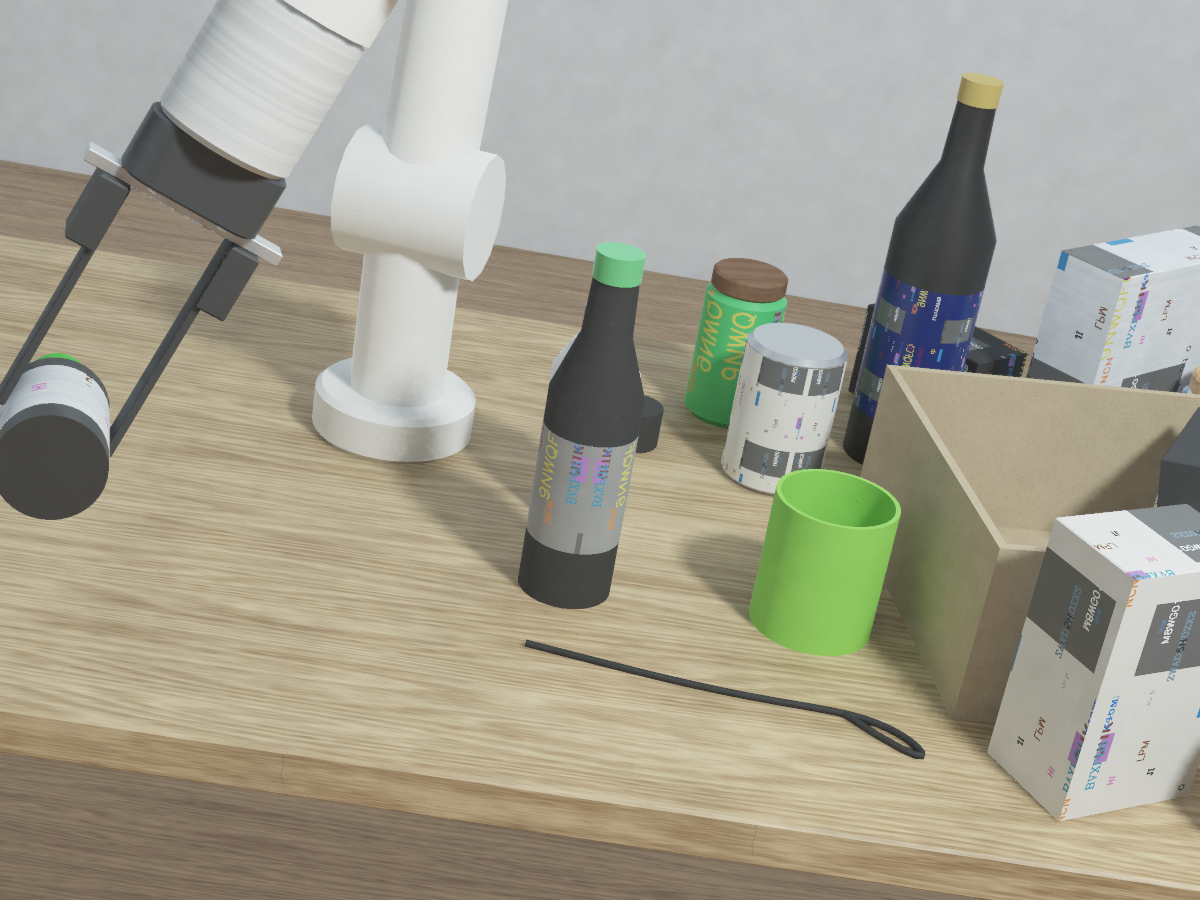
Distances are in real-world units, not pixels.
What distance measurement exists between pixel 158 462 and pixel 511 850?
0.796 metres

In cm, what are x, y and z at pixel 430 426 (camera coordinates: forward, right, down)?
(139.1, -11.9, -1.6)

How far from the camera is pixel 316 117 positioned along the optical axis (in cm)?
86.1

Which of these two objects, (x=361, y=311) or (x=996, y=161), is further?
(x=996, y=161)

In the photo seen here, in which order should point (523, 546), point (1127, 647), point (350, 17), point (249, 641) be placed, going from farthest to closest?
point (523, 546), point (249, 641), point (1127, 647), point (350, 17)

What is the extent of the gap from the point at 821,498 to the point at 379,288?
0.338 m

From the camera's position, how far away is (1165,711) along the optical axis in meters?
1.125

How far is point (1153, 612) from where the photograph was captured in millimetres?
1080

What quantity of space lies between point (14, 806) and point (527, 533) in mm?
914

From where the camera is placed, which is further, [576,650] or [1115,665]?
[576,650]

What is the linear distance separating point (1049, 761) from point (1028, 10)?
2424 mm

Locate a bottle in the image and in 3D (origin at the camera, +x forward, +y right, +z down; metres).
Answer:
(54, 439), at (0.849, -0.233, -0.004)

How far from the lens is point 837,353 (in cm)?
142.0

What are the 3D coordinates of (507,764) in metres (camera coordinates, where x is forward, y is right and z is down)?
(1.095, -0.051, 0.173)

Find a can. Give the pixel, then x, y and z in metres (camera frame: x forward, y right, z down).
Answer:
[782, 404], at (1.412, 0.130, -0.032)

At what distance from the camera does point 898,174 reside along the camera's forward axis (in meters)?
3.464

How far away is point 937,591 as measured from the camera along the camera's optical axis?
1254mm

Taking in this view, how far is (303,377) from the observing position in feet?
4.934

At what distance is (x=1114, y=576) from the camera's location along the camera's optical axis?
3.522ft
